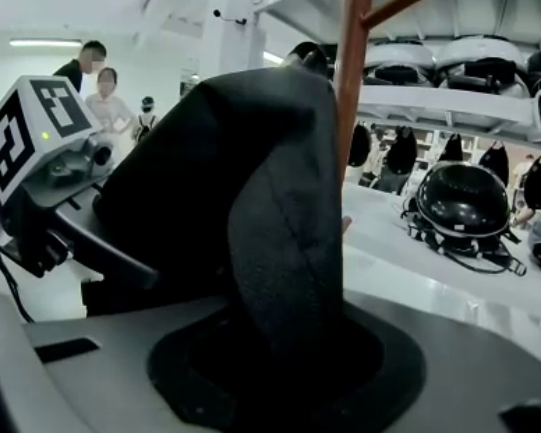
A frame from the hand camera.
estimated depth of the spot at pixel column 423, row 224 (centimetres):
55.4
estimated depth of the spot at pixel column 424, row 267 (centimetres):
46.4
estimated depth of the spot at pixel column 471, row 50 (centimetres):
26.8
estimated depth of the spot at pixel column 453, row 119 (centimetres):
61.7
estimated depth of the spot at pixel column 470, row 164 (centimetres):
50.8
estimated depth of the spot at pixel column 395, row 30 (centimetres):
67.0
